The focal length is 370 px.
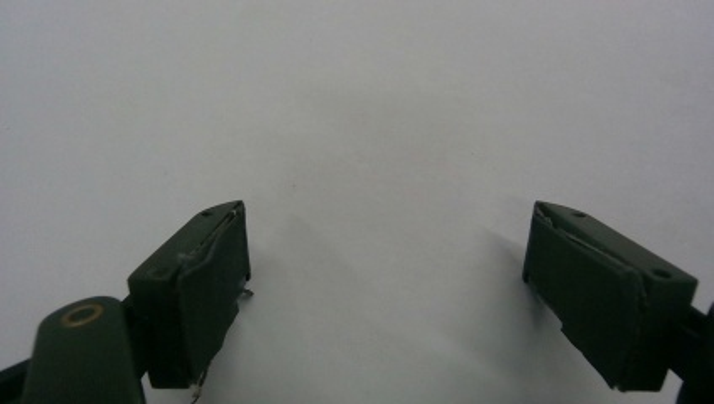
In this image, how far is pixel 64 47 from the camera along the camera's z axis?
0.497ft

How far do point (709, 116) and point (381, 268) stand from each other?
142mm

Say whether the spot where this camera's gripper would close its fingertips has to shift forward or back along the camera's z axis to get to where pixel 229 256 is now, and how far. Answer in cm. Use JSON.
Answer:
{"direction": "back", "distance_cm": 3.3}

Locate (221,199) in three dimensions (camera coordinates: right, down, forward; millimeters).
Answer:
(-43, -1, 117)

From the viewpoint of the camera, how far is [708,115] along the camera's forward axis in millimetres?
140

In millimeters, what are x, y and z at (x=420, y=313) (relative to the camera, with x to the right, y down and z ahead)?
(17, 31, 100)

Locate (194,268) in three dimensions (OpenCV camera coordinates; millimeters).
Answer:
(-28, 12, 64)

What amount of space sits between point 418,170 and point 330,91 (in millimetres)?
47

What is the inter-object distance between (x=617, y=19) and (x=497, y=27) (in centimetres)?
5.8

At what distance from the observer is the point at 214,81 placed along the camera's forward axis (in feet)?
0.466

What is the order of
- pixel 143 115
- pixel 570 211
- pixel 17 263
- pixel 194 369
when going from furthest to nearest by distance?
pixel 143 115
pixel 17 263
pixel 570 211
pixel 194 369

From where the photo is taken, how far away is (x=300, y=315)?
99 millimetres

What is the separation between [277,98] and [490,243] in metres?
0.092

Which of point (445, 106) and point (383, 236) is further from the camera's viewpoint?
point (445, 106)

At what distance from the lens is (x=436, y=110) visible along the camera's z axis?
0.447 ft

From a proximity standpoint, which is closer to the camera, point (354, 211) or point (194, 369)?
point (194, 369)

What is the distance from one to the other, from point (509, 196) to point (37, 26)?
206mm

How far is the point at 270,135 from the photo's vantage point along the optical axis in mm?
129

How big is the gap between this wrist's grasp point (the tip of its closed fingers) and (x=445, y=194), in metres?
0.023

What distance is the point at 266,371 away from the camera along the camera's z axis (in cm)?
9.3

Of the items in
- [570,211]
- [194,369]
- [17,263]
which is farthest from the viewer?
[17,263]

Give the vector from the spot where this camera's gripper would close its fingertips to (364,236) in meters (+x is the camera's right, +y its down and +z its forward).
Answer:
(-0.006, 0.004, -0.002)

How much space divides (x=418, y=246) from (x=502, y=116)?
6.3 cm

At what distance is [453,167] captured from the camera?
124 mm

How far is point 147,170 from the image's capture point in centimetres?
12.2

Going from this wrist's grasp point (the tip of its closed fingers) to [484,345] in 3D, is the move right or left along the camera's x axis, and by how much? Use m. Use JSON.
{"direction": "right", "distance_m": 0.025}

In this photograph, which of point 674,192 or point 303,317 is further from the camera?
point 674,192
